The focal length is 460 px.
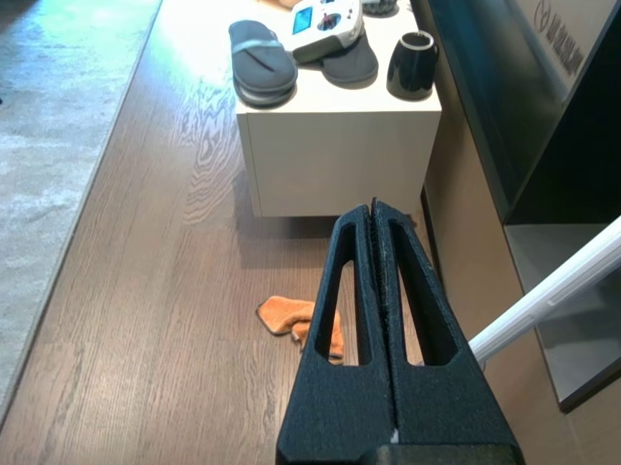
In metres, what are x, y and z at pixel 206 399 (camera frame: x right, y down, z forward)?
(-0.206, 0.333, 0.923)

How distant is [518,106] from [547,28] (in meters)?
0.11

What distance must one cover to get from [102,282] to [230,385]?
16.13 inches

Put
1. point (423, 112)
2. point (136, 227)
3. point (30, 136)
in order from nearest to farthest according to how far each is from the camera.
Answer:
point (423, 112)
point (136, 227)
point (30, 136)

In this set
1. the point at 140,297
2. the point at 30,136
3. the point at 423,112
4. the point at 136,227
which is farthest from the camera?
the point at 30,136

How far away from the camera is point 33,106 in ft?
4.89

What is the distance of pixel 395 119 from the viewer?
33.64 inches

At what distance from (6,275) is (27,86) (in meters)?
0.76

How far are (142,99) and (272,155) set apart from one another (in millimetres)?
801

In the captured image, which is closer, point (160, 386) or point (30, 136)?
point (160, 386)

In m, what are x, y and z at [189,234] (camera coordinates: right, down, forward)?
(-0.304, 0.004, 1.180)

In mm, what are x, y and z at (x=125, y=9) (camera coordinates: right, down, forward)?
(-729, -882, 1860)

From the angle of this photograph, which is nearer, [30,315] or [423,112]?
[423,112]

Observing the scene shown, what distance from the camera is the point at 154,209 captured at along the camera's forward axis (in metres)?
1.23

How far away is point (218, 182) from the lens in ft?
4.22

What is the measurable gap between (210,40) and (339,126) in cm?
107.5

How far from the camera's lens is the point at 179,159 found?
1347mm

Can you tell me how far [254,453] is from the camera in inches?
33.74

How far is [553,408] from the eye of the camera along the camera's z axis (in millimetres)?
555

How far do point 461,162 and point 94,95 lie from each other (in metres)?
1.22

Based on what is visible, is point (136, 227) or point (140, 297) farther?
point (136, 227)

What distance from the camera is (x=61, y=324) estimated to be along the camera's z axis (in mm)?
1035

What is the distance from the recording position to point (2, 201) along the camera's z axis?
124.9cm
